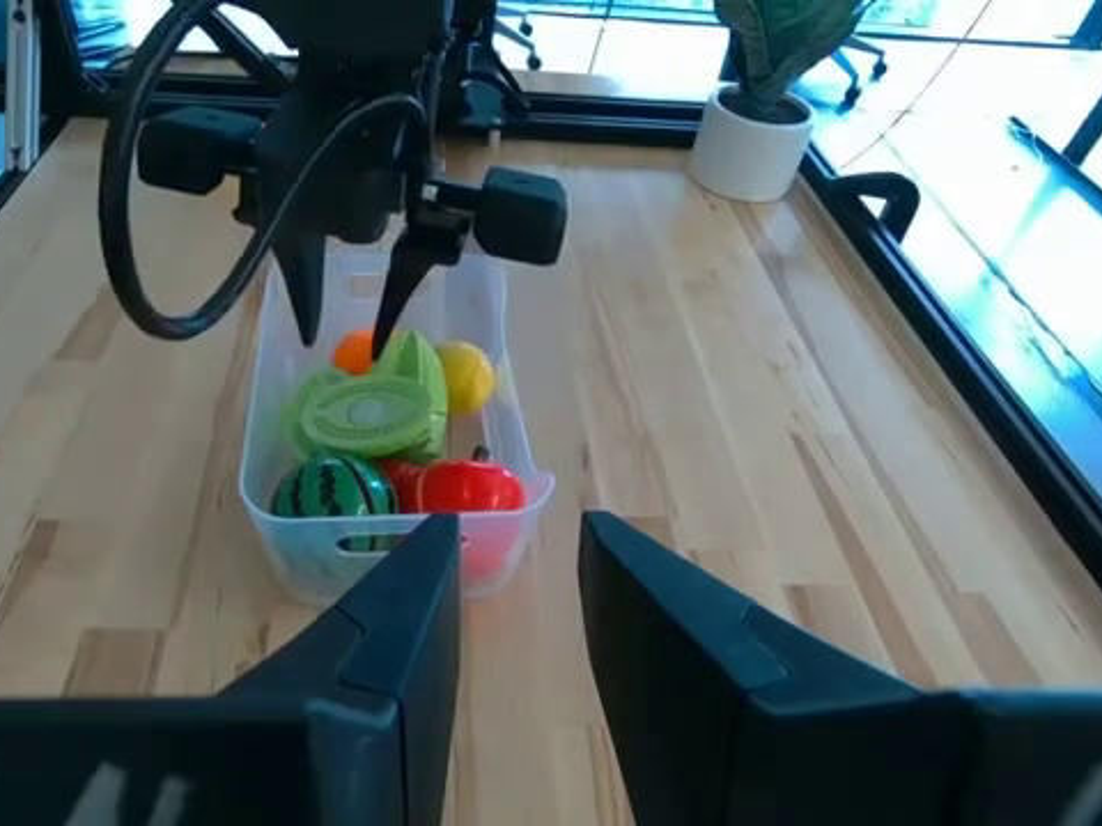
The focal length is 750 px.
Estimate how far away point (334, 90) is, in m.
0.305
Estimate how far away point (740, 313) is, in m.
0.568
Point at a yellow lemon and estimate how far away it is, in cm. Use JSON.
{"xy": [462, 359], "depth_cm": 40.3}
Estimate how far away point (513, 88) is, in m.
0.761
